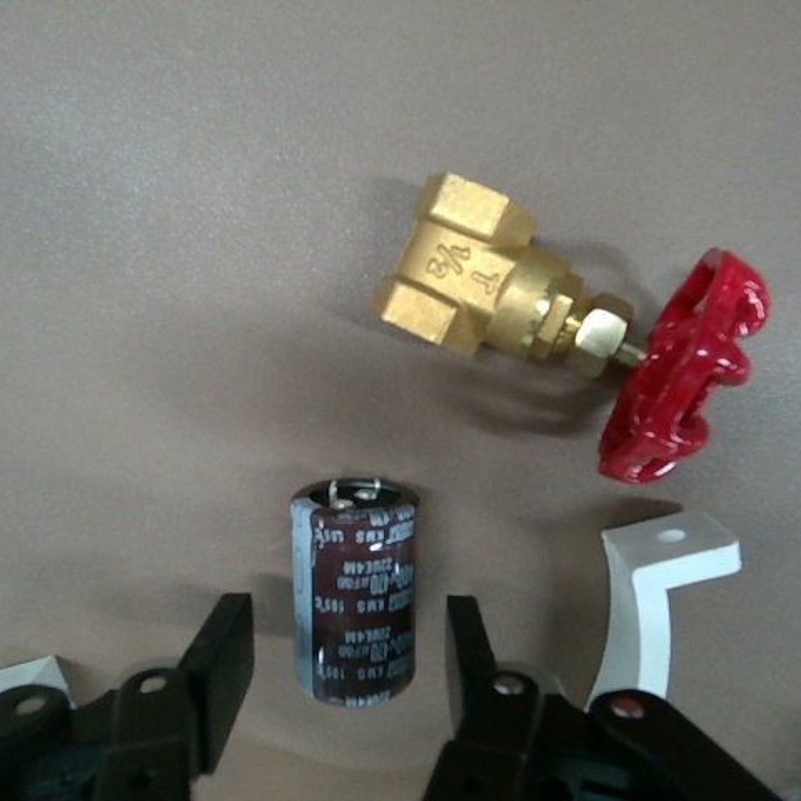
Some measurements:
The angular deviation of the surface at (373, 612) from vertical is 71°.
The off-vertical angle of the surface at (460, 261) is 76°.
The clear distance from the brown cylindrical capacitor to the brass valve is 3.6cm.
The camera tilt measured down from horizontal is 81°.
